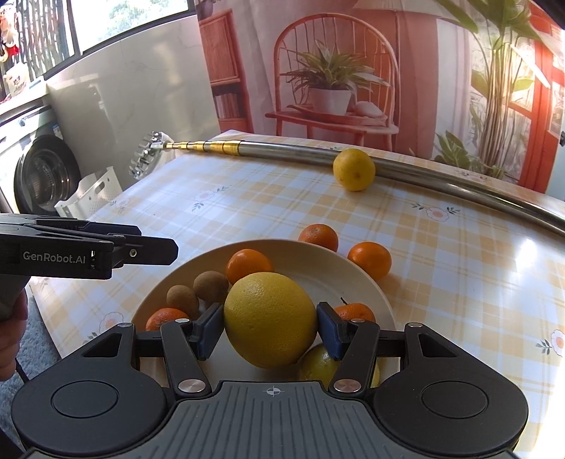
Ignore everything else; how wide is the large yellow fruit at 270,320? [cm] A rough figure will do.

4 centimeters.

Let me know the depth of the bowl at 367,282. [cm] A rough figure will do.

19 centimeters.

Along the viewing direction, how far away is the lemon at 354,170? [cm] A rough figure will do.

30 centimeters.

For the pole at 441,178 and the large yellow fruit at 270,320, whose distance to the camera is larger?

The pole.

